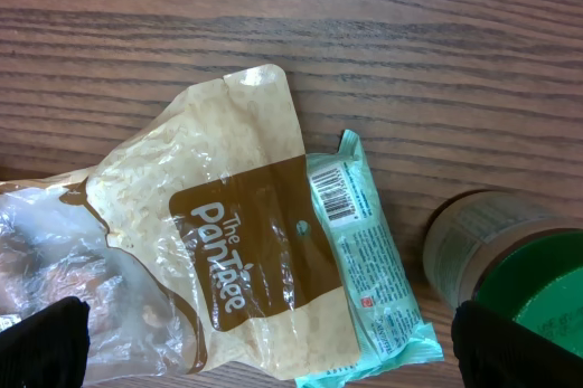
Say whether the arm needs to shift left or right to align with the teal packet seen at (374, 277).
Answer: Relative to my fingers, the teal packet seen at (374, 277) is on my right.
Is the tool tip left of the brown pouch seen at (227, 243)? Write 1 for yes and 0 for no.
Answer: 0
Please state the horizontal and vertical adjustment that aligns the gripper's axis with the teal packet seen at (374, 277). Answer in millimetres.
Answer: The alignment correction needed for the teal packet seen at (374, 277) in gripper coordinates is 46 mm right and 45 mm down.
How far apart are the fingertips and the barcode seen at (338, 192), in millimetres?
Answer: Right now, the barcode seen at (338, 192) is 88 mm from the gripper tips.
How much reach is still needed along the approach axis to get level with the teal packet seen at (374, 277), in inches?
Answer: Ignoring sideways offset, the teal packet seen at (374, 277) is ahead of the fingertips along the approach axis by 2.9 in.
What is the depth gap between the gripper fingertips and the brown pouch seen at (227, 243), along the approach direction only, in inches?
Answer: Moving straight along its axis, the tool tip reaches the level of the brown pouch seen at (227, 243) after 2.4 in.
